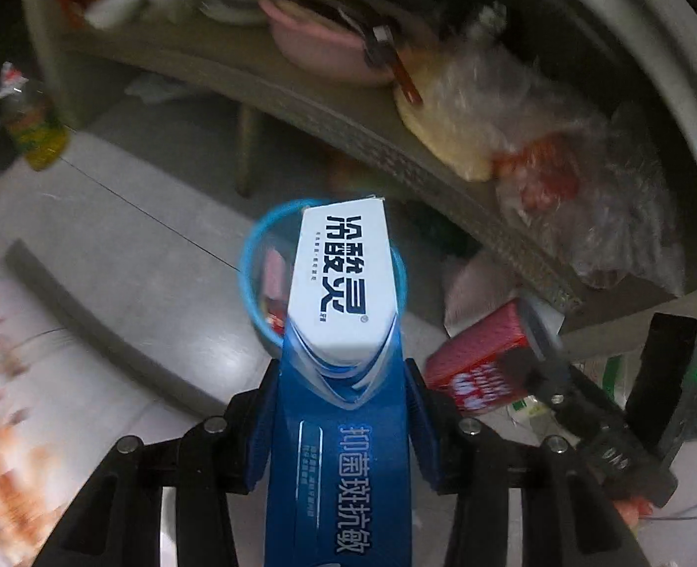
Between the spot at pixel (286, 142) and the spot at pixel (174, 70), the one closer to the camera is the spot at pixel (174, 70).
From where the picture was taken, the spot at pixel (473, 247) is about 696mm away.
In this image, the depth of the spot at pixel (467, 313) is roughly 654mm.
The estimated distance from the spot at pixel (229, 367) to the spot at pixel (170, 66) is 575mm.
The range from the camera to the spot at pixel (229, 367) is 547mm.
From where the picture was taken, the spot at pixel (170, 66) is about 344mm away.
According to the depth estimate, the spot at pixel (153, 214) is 584mm from the camera.
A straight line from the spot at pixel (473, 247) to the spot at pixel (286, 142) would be 558mm long.
